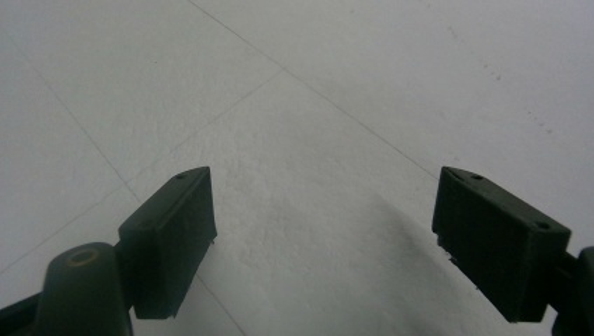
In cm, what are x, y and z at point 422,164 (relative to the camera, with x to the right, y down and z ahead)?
(5.6, -0.1, 13.5)

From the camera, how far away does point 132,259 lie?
0.206ft

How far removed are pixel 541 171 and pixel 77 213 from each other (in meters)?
0.20

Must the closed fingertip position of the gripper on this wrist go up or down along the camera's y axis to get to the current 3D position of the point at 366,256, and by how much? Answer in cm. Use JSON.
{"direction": "down", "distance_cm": 2.8}

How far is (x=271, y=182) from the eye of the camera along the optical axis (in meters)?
0.13

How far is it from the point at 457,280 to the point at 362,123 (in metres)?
0.08

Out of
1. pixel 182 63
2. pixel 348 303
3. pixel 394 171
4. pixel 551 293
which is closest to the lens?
pixel 551 293

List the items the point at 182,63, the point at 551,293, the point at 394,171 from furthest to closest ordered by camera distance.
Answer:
the point at 182,63, the point at 394,171, the point at 551,293

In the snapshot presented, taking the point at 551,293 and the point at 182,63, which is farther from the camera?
the point at 182,63

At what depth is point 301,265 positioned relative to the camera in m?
0.12

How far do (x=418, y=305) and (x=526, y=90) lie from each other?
12.5cm

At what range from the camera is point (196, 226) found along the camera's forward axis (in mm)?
83

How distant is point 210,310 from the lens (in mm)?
108

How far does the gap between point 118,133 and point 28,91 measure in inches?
2.37

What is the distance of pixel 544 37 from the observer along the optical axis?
173 millimetres

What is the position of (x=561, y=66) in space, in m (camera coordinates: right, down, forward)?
(0.142, -0.054, 0.162)

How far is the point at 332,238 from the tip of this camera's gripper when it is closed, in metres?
0.02

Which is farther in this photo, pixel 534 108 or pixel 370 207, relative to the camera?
pixel 534 108

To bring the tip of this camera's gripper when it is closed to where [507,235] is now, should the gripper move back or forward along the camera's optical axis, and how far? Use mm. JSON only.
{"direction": "back", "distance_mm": 45}

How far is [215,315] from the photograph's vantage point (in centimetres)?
10.8

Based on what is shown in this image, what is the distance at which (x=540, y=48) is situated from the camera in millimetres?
168

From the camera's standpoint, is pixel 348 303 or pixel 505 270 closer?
pixel 505 270

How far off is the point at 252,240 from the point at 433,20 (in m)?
0.16

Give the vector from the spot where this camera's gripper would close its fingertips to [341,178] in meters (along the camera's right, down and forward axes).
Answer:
(0.010, -0.002, 0.020)

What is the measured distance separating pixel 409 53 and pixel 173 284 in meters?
0.16

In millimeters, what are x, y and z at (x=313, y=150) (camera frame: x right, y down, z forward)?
(8, -8, 139)

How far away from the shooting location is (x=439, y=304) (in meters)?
0.11
